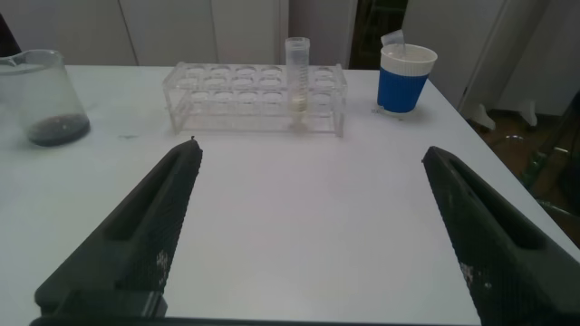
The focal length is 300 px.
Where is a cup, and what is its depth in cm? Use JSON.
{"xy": [405, 64], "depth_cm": 39.9}
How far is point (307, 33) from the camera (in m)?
1.199
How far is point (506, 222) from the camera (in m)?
0.085
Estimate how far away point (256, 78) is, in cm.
41.4
